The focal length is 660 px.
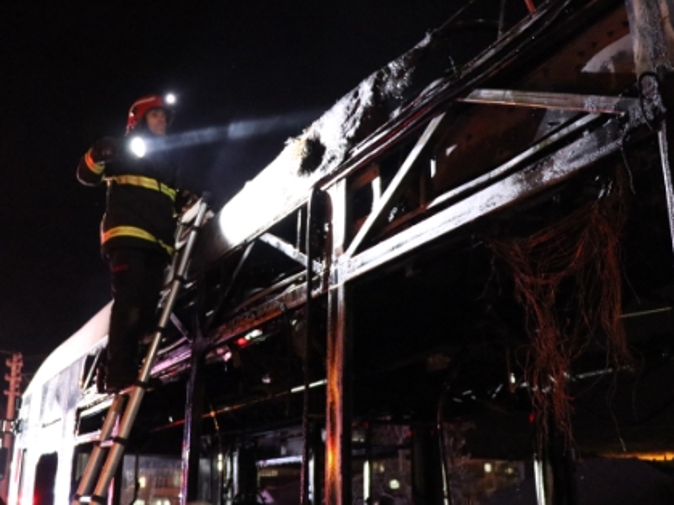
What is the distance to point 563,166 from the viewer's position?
10.1ft

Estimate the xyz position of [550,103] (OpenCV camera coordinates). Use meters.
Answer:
(1.05, -0.73, 3.25)

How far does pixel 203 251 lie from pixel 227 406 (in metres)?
3.79

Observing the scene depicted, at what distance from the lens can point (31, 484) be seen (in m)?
12.3

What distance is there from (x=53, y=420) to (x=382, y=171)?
8954 millimetres

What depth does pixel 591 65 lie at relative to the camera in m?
3.43

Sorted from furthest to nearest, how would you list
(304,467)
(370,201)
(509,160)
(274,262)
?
(274,262) > (370,201) > (304,467) > (509,160)

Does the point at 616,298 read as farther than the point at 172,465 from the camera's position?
No

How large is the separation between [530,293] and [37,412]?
11.5 meters

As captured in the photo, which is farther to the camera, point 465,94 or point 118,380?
point 118,380

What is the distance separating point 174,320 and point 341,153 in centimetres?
302

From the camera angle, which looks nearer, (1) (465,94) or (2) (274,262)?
(1) (465,94)

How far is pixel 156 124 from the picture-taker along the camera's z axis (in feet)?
20.9

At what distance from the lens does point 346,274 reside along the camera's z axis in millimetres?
4484

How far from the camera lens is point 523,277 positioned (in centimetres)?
429

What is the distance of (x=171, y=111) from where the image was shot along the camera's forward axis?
6487 millimetres

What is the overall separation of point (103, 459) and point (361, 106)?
12.5 feet

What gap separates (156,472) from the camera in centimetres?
2328

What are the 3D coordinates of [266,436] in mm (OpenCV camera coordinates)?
(-1368, 3545, 12661)

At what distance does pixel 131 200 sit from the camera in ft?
20.2

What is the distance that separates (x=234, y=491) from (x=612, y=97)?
38.2 ft

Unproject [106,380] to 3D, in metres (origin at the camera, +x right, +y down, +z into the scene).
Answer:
(-2.16, 1.20, 6.12)

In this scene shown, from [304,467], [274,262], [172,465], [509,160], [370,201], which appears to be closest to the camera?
[509,160]
